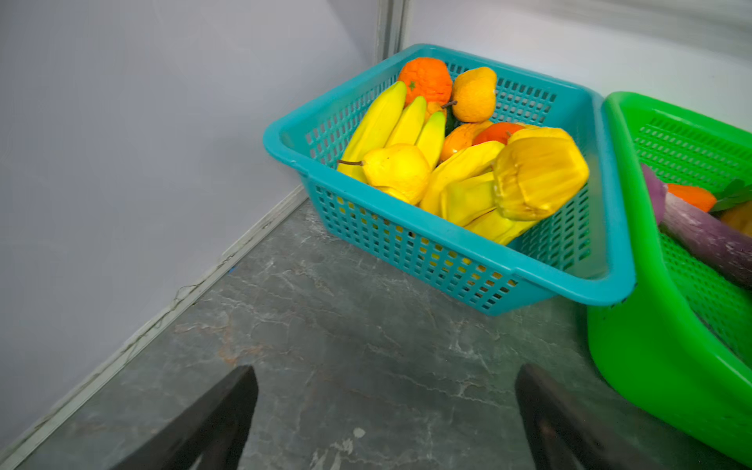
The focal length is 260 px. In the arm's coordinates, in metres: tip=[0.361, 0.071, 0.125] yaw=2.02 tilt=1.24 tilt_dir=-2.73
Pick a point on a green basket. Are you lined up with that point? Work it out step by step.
Green basket: at (664, 355)
Going straight down, the gripper lands at: (358, 441)
Offset right in the image: about 0.168 m
Offset up in the image: about 0.027 m
Image right, in the arm's axes = (cos(yaw), sin(yaw)) = (cos(2.02), sin(2.02)) = (-0.434, 0.901)
Image up, in the arm's axes = (-sin(yaw), cos(yaw)) = (-0.901, -0.434)
Move = offset right * image right + offset up * image up = 0.168 * (-0.434, 0.901) + 0.027 * (-0.901, -0.434) = (-0.097, 0.140) m
Goal = tip + move = (0.361, 0.071) + (-0.097, 0.140) = (0.264, 0.211) m
Distance to move = sqrt((-0.097)^2 + 0.140^2) = 0.170 m
Lined up (within 0.02 m)? 0.170 >= 0.02, so no
